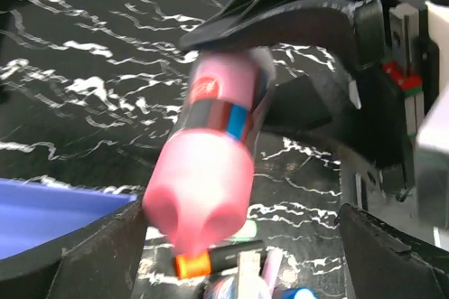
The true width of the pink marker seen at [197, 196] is 3.8cm.
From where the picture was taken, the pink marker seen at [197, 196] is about 12.9cm away.
